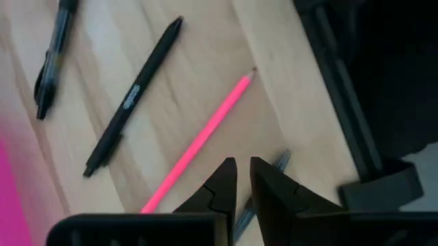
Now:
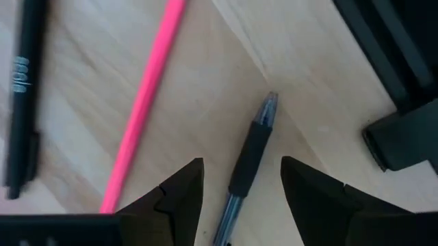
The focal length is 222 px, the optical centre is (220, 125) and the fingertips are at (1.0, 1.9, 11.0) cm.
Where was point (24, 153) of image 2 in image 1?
[109, 146]
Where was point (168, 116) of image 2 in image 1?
[216, 149]
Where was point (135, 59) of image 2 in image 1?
[206, 107]
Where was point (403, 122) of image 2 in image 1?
[362, 187]
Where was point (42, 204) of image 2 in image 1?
[102, 187]
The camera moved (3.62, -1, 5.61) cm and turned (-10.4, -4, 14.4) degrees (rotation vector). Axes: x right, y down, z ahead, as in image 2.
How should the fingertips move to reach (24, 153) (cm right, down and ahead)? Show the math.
In image 1: (109, 146)
Lens distortion: small
Corrected for the turn = (109, 146) rotated by (10.4, 4, -14.4) degrees = (132, 130)
Parallax in x = 132 - 24 = 108 px
Pixels from centre = 132 - 220 = -88 px
Depth = (focal length * move right - pixels from centre * move ahead) / parallax = (222 * 3.62 - (-88) * 5.61) / 108 = (803.64 - (-493.68)) / 108 = 1297.32 / 108 = 12.0 cm
Right of the camera ~ -10.8 cm
Down from the camera ~ 1.5 cm
Offset = (right, down, depth) - fingertips = (-10.8, 1.5, 12.0) - (1.0, 1.9, 11.0) = (-11.8, -0.4, 1.0) cm
Is that point where the fingertips would close? no
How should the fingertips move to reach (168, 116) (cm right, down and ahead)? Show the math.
In image 1: (216, 149)
Lens distortion: small
Corrected for the turn = (216, 149) rotated by (10.4, 4, -14.4) degrees = (232, 107)
Parallax in x = 232 - 168 = 64 px
Pixels from centre = 232 - 220 = 12 px
Depth = (focal length * move right - pixels from centre * move ahead) / parallax = (222 * 3.62 - 12 * 5.61) / 64 = (803.64 - 67.32) / 64 = 736.32 / 64 = 11.5 cm
Right of the camera = (x - centre x) * depth / focal length = (168 - 220) * 11.5 / 222 = -2.7 cm
Down from the camera = (y - centre y) * depth / focal length = (116 - 125) * 11.5 / 222 = -0.5 cm
Offset = (right, down, depth) - fingertips = (-2.7, -0.5, 11.5) - (1.0, 1.9, 11.0) = (-3.7, -2.4, 0.5) cm
Is that point where the fingertips would close? no
